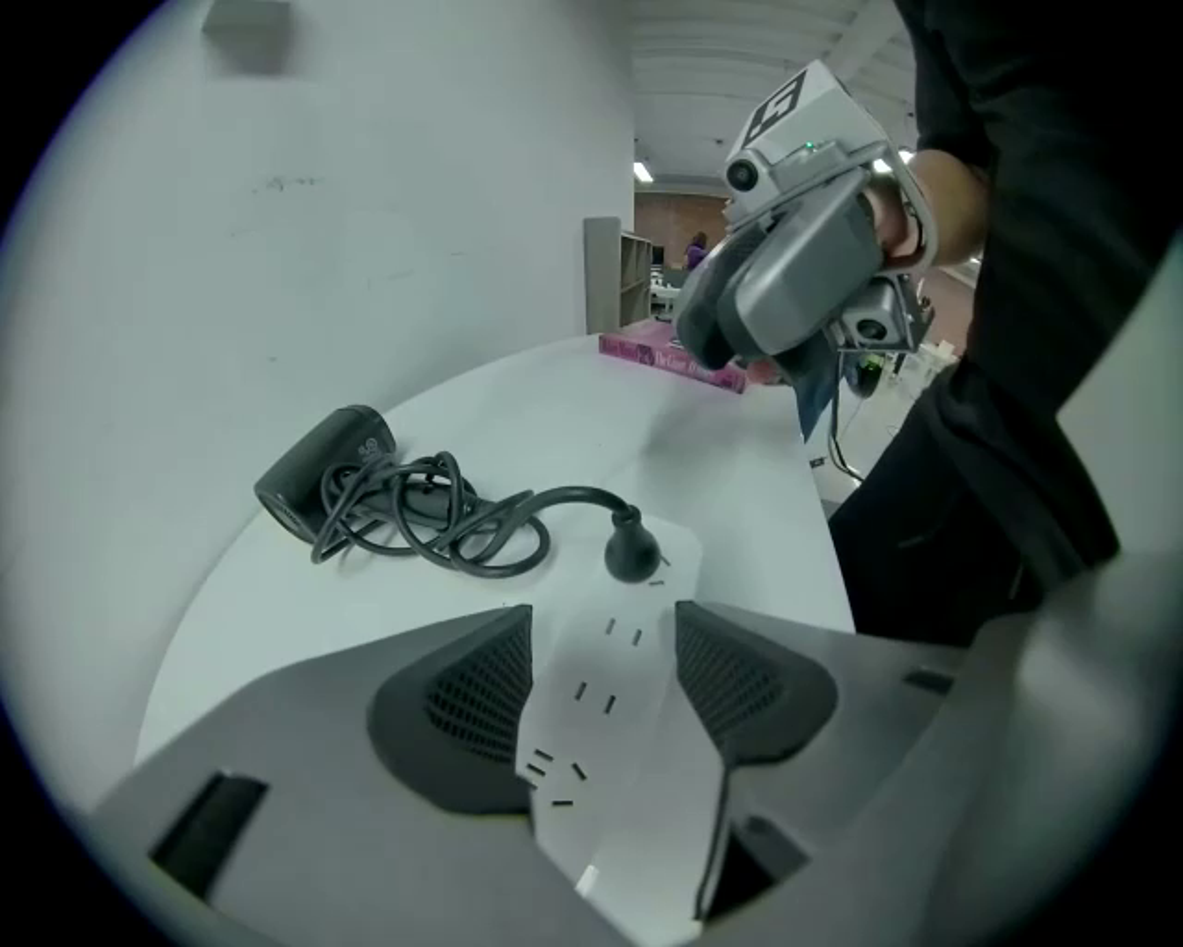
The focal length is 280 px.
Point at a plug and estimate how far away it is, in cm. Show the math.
Location: (633, 550)
Edges: (604, 558), (651, 535)
Span in the image = √((651 − 604)² + (558 − 535)²) = 52 px
Physical span ≈ 2.6 cm
Depth = focal length × physical span ÷ span in the image = 280 × 2.6 ÷ 52 = 14.0 cm
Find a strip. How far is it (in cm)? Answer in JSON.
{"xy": [601, 724], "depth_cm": 9.1}
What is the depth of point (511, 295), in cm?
57.5
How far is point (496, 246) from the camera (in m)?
0.47
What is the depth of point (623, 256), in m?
0.96
